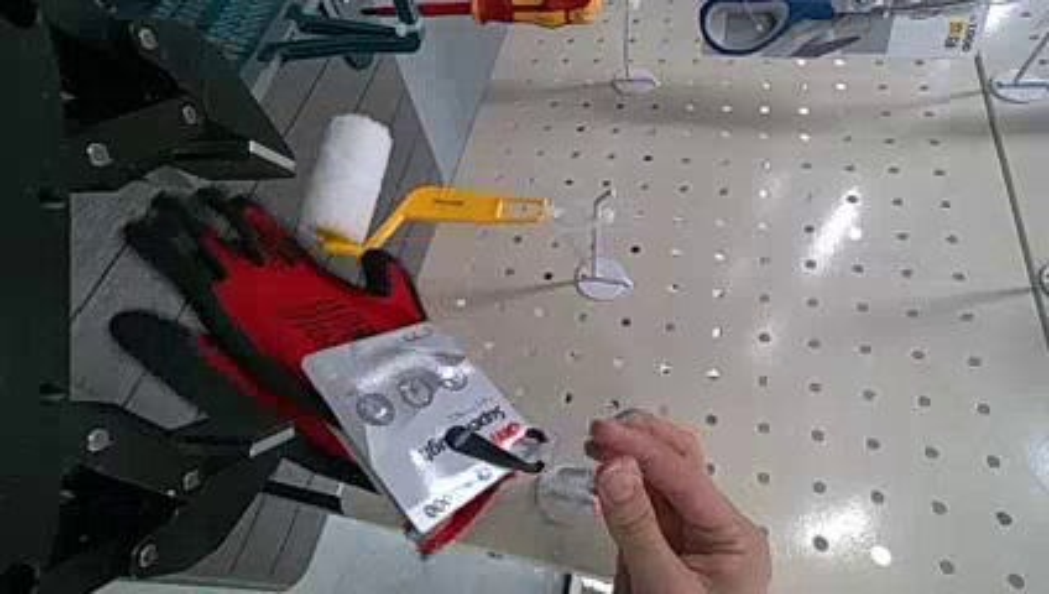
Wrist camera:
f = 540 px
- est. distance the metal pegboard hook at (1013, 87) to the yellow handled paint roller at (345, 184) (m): 0.488
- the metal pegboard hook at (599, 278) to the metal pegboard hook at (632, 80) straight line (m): 0.203
